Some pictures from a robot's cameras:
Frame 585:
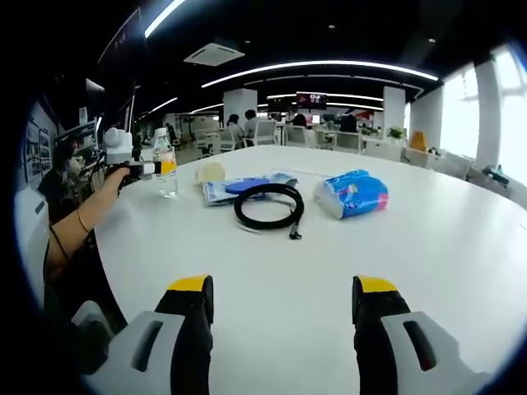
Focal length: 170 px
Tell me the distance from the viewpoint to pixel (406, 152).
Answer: 266.6 centimetres
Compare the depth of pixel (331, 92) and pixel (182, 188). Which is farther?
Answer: Pixel (331, 92)
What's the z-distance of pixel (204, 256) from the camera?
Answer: 20.7 centimetres
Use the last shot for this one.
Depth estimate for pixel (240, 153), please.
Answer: 95.3 centimetres
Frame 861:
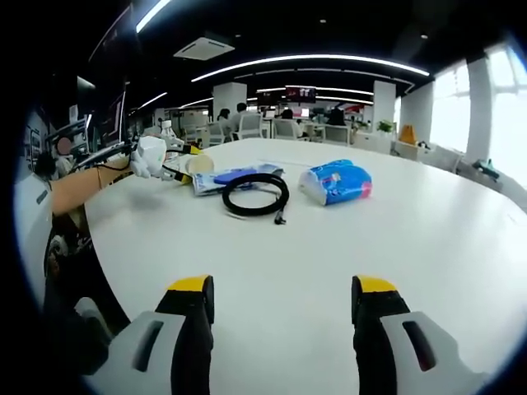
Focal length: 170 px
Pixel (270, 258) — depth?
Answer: 19.9 centimetres
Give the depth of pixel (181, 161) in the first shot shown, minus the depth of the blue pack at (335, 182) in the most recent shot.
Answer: 374.9 centimetres
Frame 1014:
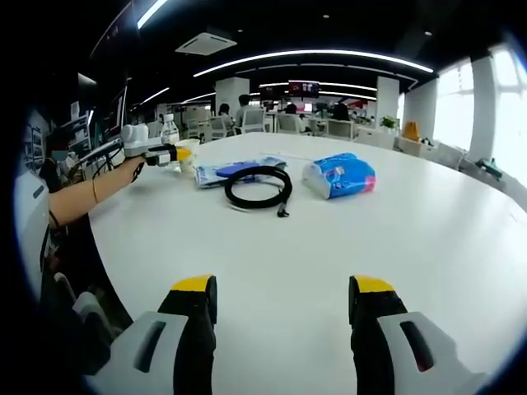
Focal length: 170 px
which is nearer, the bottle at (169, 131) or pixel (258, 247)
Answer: Pixel (258, 247)
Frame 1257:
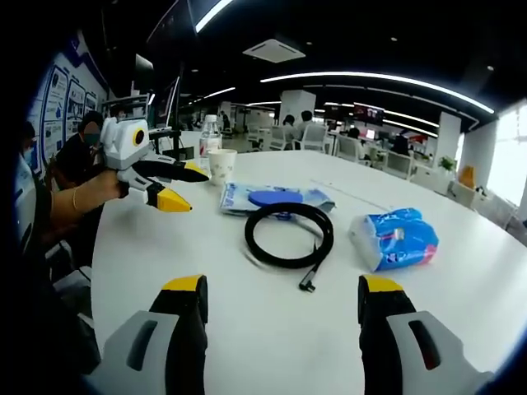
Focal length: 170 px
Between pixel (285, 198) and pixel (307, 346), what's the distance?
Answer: 26.2 centimetres
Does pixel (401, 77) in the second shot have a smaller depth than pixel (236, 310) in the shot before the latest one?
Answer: No
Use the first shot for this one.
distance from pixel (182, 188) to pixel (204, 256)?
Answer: 32.3 centimetres
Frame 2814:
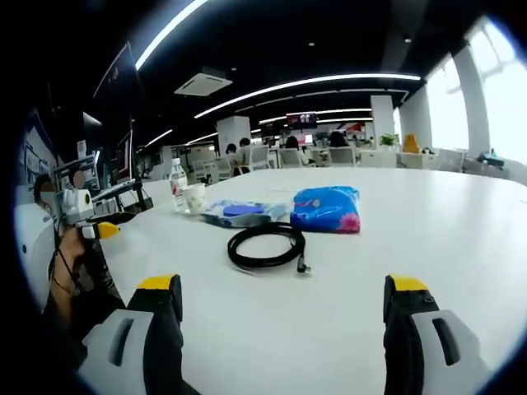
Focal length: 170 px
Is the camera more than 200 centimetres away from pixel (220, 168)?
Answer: Yes
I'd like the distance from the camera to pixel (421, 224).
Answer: 26.2 centimetres
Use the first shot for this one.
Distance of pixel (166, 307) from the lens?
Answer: 6.1 centimetres
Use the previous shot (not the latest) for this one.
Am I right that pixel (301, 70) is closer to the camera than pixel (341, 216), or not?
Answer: No
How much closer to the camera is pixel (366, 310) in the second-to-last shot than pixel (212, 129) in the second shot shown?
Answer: 348.6 centimetres
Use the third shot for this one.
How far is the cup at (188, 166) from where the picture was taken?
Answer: 42.5 centimetres
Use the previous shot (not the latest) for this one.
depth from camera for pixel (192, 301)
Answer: 7.2 centimetres
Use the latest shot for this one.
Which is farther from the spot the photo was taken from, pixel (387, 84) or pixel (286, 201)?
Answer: Pixel (387, 84)
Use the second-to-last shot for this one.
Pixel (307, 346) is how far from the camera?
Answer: 10.8 centimetres
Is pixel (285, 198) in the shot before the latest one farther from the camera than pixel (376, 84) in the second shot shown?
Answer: No
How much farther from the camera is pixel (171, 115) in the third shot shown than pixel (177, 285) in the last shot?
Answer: 32.8 centimetres
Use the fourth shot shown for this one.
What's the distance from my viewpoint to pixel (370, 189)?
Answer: 52.7 centimetres
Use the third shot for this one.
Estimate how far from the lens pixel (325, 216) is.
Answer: 26.2 centimetres
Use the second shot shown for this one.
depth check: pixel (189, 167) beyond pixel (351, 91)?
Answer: No
